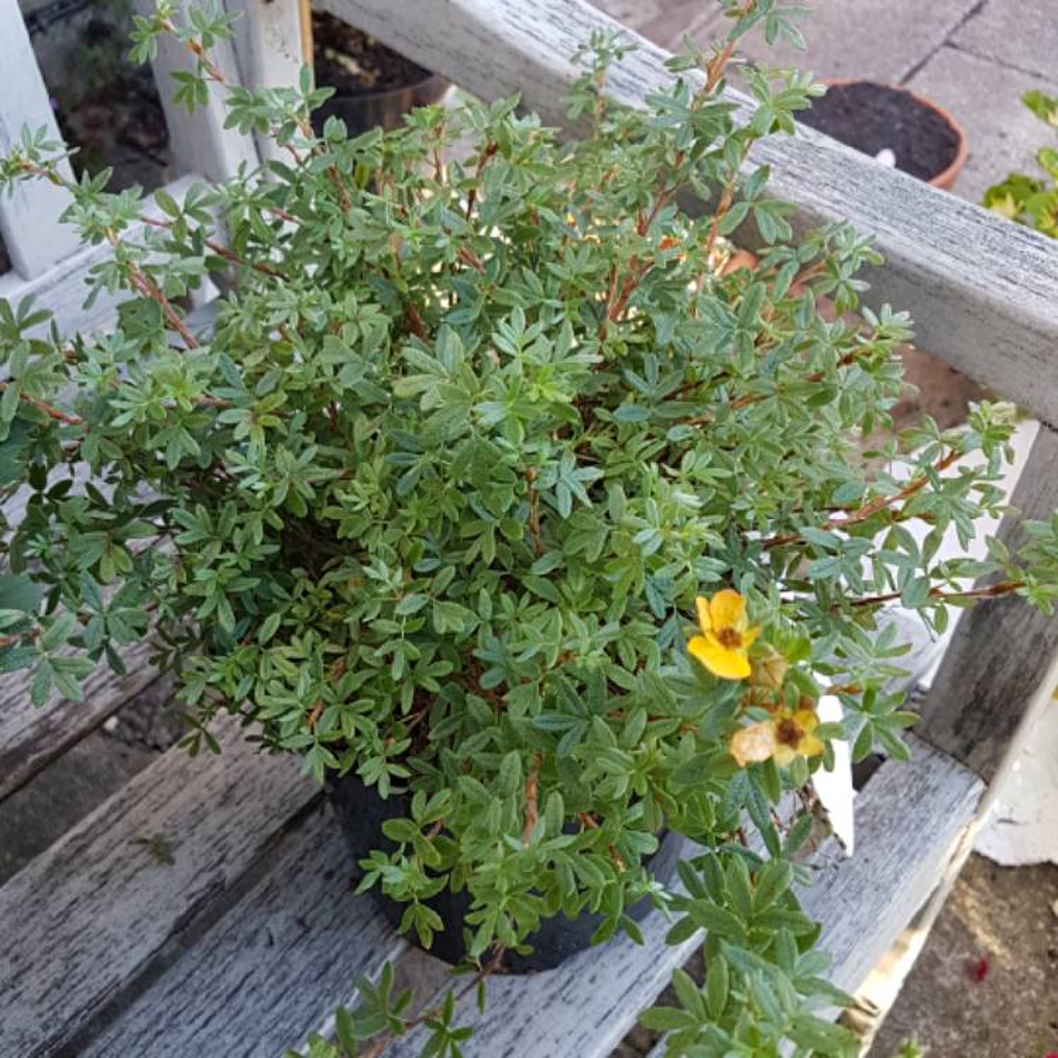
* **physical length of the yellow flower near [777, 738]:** 37 mm
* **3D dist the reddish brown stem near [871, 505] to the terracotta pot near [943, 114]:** 1361 mm
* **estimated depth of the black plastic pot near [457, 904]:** 1117 mm
